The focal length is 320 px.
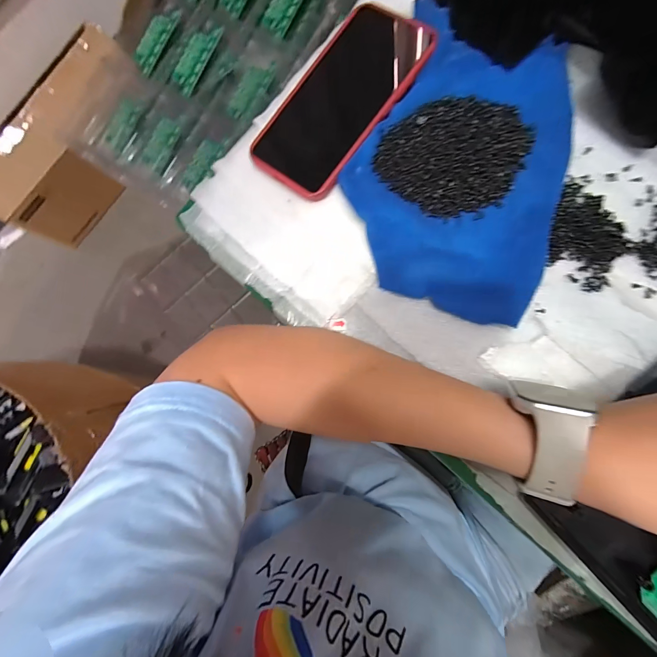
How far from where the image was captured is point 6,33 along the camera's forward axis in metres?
0.921

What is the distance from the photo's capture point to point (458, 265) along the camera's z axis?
241mm

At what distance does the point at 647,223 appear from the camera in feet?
0.754

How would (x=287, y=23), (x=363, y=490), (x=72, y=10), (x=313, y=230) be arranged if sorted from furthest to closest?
(x=72, y=10), (x=287, y=23), (x=363, y=490), (x=313, y=230)

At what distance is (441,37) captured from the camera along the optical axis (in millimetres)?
254

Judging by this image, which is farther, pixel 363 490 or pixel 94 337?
pixel 94 337

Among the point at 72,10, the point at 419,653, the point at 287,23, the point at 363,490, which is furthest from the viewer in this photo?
the point at 72,10

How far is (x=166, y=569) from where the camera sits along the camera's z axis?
0.443 ft

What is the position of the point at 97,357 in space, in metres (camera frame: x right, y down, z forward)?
(-0.843, 0.107, 1.176)

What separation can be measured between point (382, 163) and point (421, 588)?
0.300 meters

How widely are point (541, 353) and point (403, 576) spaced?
0.174 meters

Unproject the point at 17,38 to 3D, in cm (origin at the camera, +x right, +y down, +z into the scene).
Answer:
(-91.8, -85.9, 95.1)

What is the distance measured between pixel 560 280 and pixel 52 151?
1375 mm

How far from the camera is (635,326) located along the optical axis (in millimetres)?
224

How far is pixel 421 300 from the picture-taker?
24.7 centimetres

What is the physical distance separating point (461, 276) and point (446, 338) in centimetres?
4.8

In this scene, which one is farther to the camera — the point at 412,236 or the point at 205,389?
the point at 412,236

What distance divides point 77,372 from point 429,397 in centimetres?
118.1

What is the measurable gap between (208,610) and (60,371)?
1.115 metres

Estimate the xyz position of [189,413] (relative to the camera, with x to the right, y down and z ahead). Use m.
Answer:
(-0.079, 0.048, 0.183)

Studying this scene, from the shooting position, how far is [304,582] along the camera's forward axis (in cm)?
17.1

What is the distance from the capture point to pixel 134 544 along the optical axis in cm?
13.1
